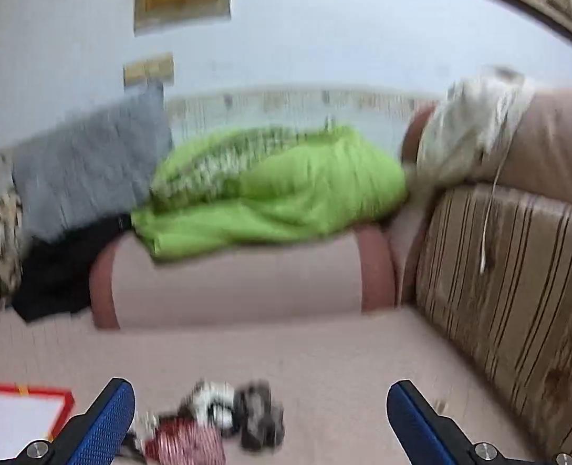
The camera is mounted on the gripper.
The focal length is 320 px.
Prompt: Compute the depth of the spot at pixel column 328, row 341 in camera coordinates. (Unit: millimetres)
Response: 651 millimetres from the camera.

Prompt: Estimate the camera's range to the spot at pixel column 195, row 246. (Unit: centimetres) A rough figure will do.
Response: About 74 centimetres.

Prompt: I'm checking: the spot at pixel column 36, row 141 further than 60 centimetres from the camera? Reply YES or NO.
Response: YES

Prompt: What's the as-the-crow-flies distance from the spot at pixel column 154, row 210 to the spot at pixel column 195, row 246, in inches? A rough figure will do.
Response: Somewhere around 8 inches.

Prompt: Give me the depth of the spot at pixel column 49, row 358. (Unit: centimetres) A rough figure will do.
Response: 56 centimetres.

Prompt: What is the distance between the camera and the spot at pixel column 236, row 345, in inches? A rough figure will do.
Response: Looks like 25 inches.

